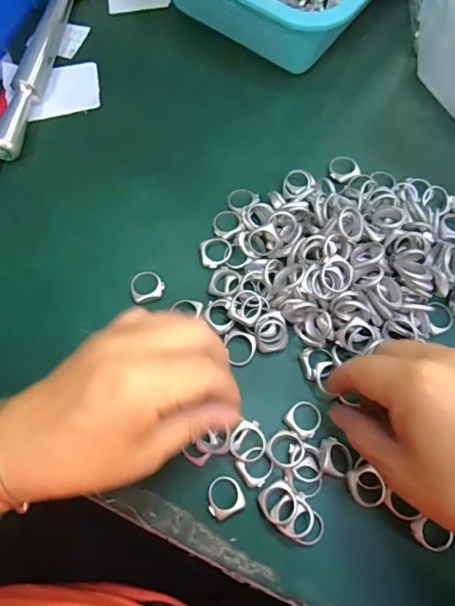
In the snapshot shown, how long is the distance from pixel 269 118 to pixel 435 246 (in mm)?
165

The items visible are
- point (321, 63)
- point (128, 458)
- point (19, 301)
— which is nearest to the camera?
point (128, 458)

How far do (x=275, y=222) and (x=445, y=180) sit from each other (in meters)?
0.14

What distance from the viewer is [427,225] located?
0.29 m

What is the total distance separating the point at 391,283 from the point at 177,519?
0.20 metres

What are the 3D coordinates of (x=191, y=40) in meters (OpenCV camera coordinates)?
(-0.032, -0.236, 0.385)

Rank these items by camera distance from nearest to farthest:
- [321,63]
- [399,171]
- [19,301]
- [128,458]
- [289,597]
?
1. [128,458]
2. [289,597]
3. [19,301]
4. [399,171]
5. [321,63]

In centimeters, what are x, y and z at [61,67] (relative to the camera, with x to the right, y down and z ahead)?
(-14.2, -20.1, 36.6)

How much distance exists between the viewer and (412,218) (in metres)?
0.29

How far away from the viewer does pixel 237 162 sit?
33.6 cm

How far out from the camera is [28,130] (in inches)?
13.52

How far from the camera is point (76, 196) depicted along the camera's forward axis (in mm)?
328

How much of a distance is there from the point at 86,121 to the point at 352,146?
21.6cm

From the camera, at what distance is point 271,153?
1.106ft

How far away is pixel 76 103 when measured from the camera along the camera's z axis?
1.156 feet

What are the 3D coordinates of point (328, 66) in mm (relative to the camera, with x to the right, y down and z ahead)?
(87, -203, 368)

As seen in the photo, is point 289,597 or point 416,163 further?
point 416,163

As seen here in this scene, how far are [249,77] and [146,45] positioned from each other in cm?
10.1

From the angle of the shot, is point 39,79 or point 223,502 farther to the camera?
point 39,79

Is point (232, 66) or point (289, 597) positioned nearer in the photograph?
point (289, 597)

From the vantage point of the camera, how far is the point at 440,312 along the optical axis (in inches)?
11.52

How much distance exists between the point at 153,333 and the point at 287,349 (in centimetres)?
10.4

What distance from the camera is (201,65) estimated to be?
374 mm
